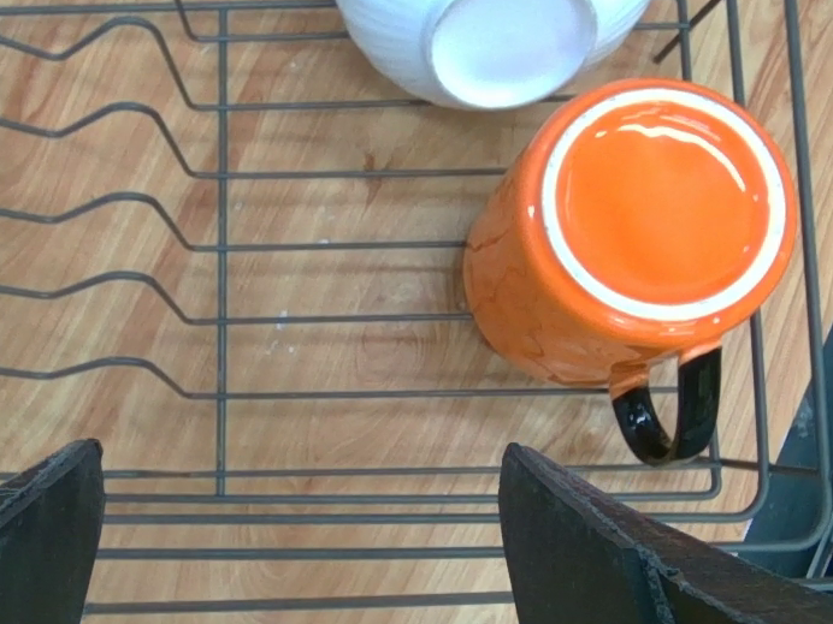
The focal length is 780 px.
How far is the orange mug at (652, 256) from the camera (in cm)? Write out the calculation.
Physical size ≈ 8.0 cm
Edges: (517, 159), (744, 322)
Apparent size = √((744 − 517)² + (322 − 159)²) = 279 px
Distance from the camera = focal length × physical size ÷ apparent size = 780 × 8.0 ÷ 279 = 22.4 cm
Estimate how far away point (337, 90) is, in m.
0.348
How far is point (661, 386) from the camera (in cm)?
32.4
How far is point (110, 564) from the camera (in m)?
0.328
